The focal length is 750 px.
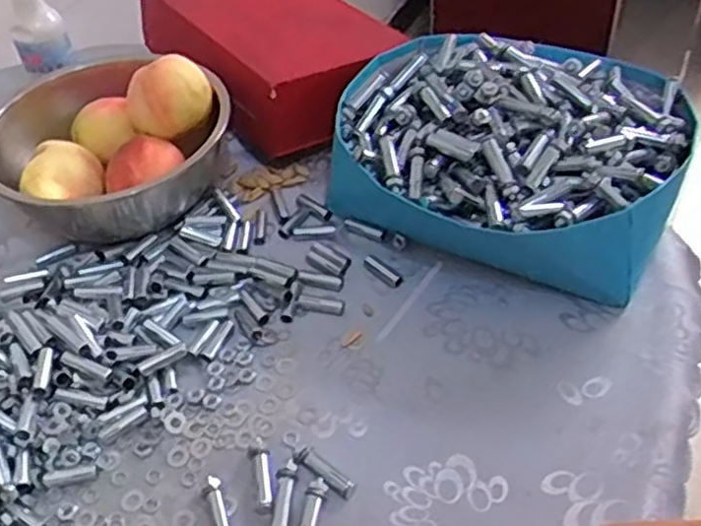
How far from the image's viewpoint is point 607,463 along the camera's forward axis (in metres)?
0.518

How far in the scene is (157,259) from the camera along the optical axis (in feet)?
2.196

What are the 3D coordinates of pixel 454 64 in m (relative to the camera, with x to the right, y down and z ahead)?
(0.096, -0.183, 0.695)

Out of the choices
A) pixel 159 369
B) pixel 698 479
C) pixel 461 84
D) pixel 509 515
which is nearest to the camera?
pixel 509 515

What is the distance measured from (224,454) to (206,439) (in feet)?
0.069

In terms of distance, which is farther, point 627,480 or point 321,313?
point 321,313

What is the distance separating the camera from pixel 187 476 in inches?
20.74

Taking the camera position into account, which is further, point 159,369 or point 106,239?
point 106,239

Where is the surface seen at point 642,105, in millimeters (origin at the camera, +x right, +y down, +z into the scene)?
(247, -133, 646)

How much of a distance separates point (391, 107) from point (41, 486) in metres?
0.411

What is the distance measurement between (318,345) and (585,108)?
29.6cm

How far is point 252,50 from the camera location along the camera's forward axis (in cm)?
75.0

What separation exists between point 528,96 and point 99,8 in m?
0.808

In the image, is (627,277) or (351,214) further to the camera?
(351,214)

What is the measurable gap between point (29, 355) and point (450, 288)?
1.132ft

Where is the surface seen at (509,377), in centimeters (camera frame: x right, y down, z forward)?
(12.1, 8.7, 57.7)

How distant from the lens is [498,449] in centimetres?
53.1

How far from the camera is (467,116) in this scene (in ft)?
2.060

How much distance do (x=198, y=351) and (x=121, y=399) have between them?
0.070m

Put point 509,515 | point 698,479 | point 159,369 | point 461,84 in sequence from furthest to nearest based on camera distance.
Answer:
point 698,479 → point 461,84 → point 159,369 → point 509,515

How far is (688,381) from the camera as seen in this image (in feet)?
1.854

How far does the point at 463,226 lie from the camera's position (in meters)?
0.585

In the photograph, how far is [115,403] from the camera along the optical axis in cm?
55.9
